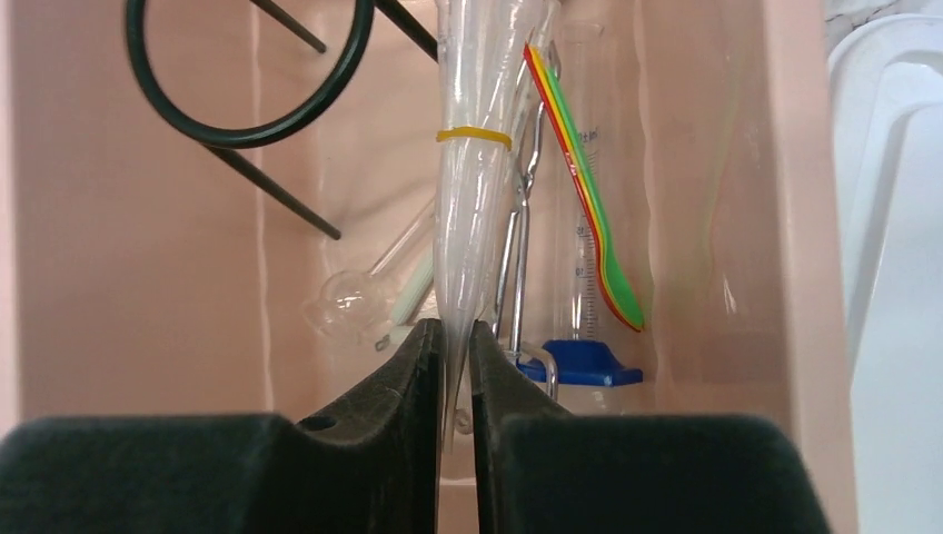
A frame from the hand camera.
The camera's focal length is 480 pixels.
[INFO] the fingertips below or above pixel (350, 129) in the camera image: below
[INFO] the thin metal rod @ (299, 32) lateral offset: left 8.4cm
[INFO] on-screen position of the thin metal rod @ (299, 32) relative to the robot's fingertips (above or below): above
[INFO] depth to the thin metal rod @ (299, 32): 24.5cm
